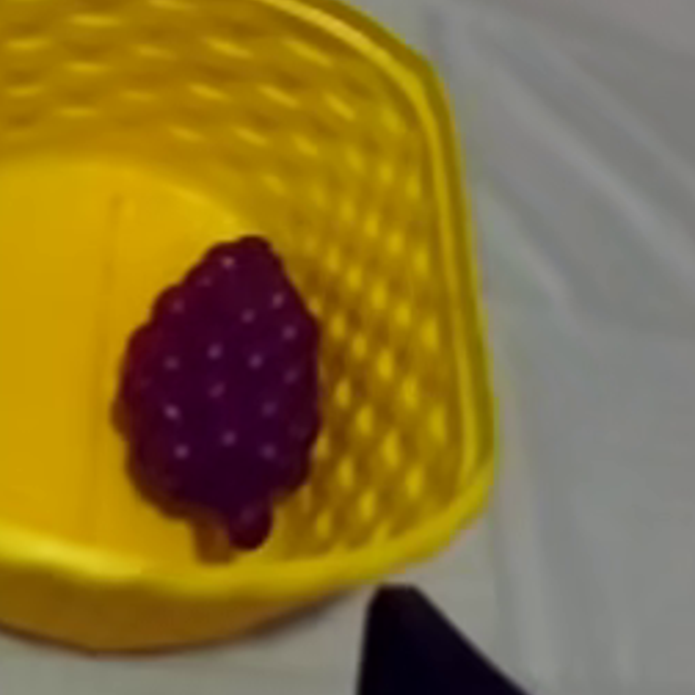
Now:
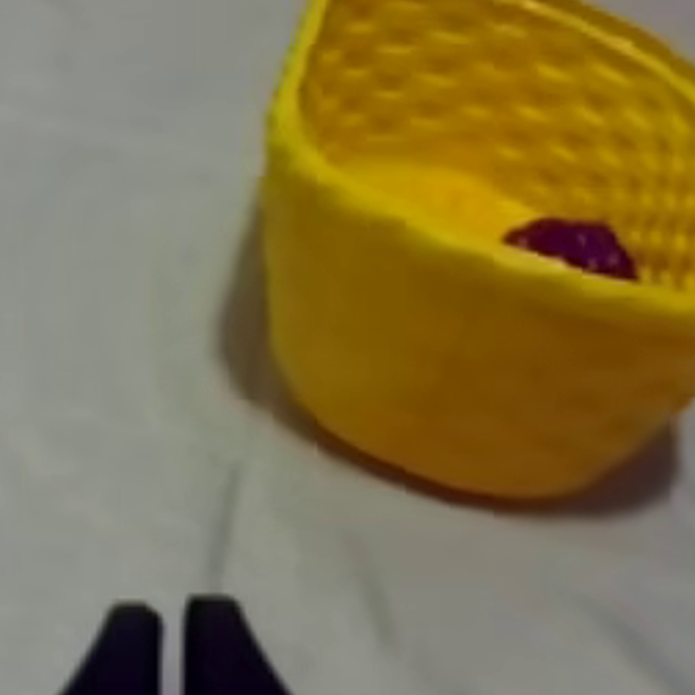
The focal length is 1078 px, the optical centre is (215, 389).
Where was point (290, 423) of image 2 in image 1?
out of view
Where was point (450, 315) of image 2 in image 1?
[31, 590]
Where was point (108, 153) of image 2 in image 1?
out of view
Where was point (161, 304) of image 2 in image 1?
out of view
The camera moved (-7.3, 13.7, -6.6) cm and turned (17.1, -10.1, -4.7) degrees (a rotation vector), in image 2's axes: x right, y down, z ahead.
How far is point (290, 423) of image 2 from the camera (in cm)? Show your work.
Same point in image 1: out of view, so can't triangulate
Depth: about 36.8 cm
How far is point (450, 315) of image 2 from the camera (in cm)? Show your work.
Same point in image 1: (31, 590)
Lens distortion: small
Corrected for the turn = (31, 590) rotated by (-17.1, 10.1, 4.7) degrees = (183, 938)
Disparity in y = 938 - 315 = 623 px
Pixels from centre = 938 - 389 = 549 px
Depth = (focal length * move down - pixels from centre * move ahead) / disparity = (1078 * 13.7 - 549 * (-6.6)) / 623 = (14768.6 - (-3623.4)) / 623 = 18392 / 623 = 29.5 cm
